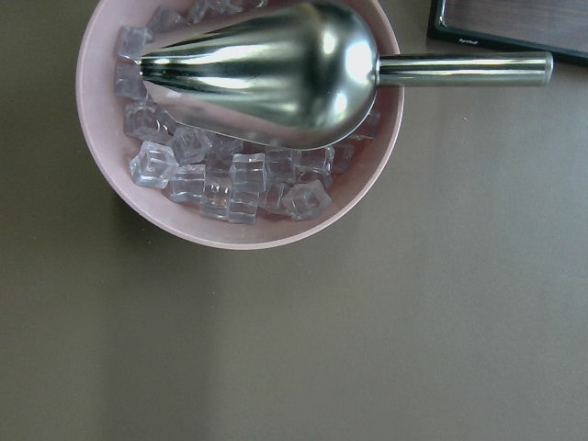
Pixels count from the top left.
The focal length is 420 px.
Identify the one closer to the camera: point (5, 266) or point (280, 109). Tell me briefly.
Between point (280, 109) and point (5, 266), the nearer to the camera turns out to be point (280, 109).

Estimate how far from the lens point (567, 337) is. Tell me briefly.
The z-distance from the camera to point (567, 337) is 0.372 metres.

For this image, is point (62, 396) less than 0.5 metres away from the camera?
Yes.

